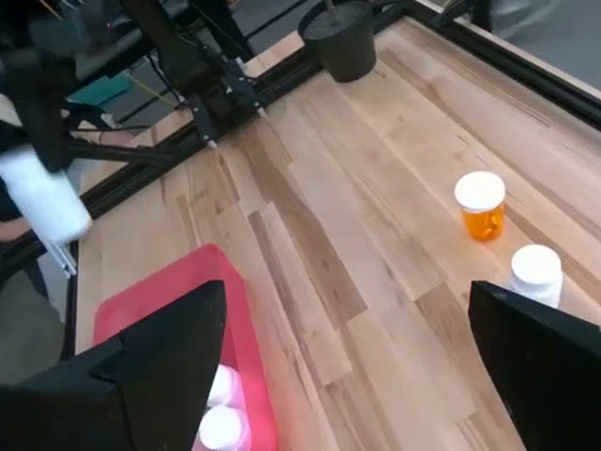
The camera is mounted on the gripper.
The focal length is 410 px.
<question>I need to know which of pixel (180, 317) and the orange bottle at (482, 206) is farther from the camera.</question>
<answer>the orange bottle at (482, 206)</answer>
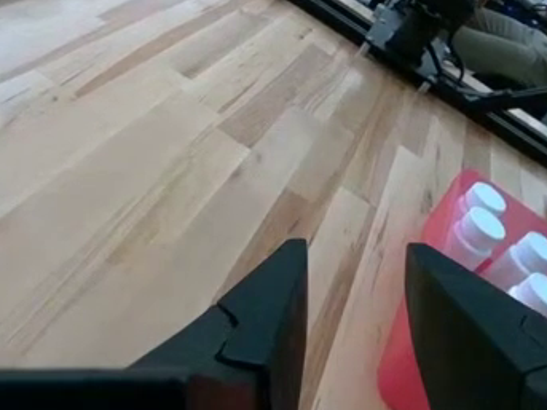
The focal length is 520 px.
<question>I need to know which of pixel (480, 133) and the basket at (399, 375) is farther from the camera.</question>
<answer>pixel (480, 133)</answer>
